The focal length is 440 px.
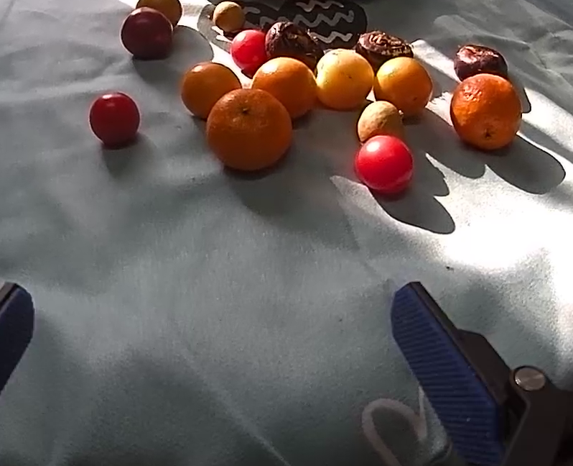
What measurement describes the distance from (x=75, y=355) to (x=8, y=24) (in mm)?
361

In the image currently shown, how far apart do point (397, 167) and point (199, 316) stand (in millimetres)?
118

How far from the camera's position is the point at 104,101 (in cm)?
22.8

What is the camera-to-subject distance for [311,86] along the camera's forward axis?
245 mm

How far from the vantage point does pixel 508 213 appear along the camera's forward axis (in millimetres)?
214

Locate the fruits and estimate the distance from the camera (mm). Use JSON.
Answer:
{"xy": [311, 96], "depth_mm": 247}

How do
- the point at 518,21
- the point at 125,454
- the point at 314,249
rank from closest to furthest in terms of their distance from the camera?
the point at 125,454, the point at 314,249, the point at 518,21

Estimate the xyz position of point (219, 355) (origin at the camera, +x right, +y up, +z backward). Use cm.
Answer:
(-2.4, -4.6, -16.0)

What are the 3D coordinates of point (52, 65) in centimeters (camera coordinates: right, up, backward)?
(-18.6, 13.1, -29.8)

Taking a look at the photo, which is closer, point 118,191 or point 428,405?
point 428,405

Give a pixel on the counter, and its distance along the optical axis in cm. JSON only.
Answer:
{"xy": [211, 279], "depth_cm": 19.0}

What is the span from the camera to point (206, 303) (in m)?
0.179

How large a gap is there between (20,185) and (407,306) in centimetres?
21.7

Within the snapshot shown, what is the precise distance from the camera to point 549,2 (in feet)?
1.265

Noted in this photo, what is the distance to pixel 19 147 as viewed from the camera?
24.0 centimetres

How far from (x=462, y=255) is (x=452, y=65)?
0.183 metres

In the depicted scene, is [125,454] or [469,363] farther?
[125,454]

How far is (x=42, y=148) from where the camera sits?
0.239m

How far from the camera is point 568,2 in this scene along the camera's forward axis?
15.69 inches
